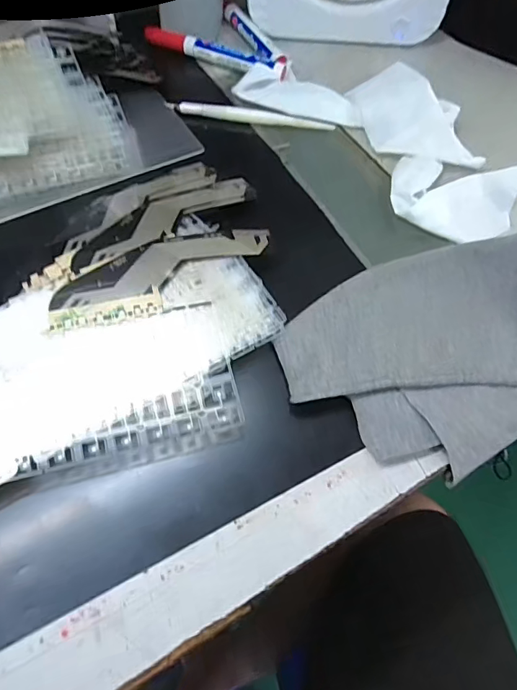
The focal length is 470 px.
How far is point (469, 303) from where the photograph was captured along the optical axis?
12.09 inches

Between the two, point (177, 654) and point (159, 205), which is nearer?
point (177, 654)

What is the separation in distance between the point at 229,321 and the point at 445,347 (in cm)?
13.8

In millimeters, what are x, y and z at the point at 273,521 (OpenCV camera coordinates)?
(8, 93, 245)

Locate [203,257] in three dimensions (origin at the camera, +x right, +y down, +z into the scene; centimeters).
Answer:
(-3.5, -5.5, 29.5)

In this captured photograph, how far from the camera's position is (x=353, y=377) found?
10.84 inches

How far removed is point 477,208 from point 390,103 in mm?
120

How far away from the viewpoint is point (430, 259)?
30.7 centimetres

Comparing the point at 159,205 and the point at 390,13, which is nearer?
the point at 159,205

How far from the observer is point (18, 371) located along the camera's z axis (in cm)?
24.9

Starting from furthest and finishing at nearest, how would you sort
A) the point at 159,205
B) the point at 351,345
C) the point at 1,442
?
the point at 159,205, the point at 351,345, the point at 1,442

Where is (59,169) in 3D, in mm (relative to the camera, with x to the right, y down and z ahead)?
(-142, -125, 333)

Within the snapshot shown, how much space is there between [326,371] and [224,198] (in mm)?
149

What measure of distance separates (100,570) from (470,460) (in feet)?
0.692

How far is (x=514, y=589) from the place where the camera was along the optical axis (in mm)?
1061

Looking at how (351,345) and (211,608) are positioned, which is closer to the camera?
(211,608)

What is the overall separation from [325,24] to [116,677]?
0.544 meters

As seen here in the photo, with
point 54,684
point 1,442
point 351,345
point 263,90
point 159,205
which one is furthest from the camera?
point 263,90

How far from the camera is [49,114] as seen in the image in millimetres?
316

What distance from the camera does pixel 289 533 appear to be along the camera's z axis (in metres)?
0.243

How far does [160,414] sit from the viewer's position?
25.0 centimetres

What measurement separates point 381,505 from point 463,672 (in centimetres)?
38.6

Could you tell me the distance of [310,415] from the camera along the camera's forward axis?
27.6 cm
